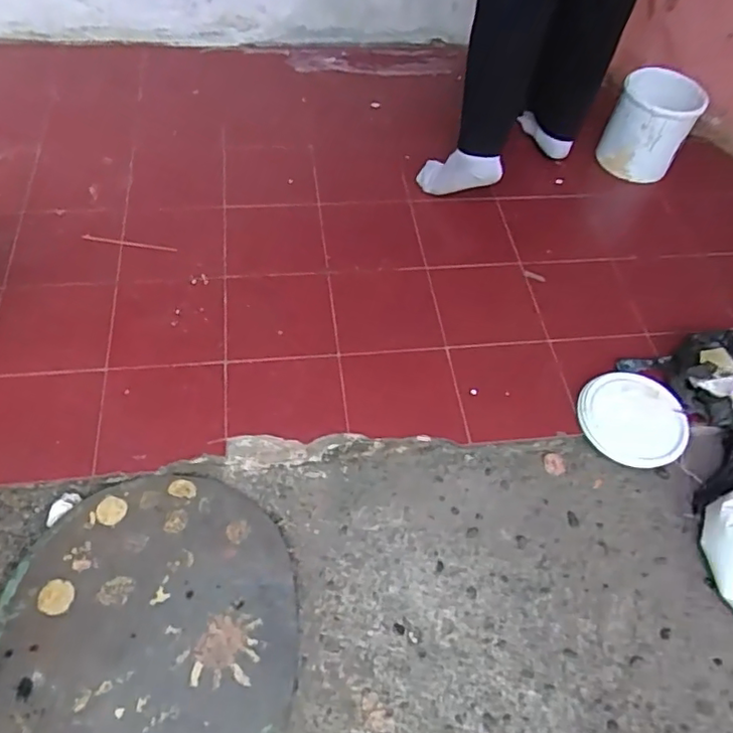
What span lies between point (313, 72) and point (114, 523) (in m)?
1.292

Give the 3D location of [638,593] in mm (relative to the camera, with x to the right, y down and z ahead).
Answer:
(424, 353, 953)

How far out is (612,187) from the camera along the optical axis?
4.859 feet

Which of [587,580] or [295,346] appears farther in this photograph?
[295,346]

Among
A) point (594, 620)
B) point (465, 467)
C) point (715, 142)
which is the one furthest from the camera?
point (715, 142)

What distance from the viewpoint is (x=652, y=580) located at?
969 mm

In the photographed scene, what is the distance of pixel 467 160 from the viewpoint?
128.4 centimetres

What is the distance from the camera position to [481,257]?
4.192 ft

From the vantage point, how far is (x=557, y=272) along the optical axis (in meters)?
1.285

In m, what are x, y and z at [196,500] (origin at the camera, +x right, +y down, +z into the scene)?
(-0.264, 0.209, 0.954)

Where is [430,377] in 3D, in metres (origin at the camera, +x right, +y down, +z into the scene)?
(0.116, 0.019, 1.114)

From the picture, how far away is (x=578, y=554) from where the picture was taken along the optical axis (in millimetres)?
979

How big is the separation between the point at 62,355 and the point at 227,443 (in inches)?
13.68

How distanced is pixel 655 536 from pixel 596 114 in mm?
1040

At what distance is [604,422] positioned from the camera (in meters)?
1.073

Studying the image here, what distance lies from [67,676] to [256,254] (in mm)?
805

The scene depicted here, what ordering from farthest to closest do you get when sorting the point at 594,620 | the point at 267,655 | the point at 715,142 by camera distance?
the point at 715,142, the point at 594,620, the point at 267,655

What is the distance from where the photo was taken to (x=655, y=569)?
978mm

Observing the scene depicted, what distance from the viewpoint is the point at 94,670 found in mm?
807

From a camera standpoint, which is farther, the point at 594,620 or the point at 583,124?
the point at 583,124

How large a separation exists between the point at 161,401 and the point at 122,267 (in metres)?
0.314

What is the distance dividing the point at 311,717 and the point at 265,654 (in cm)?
10.2
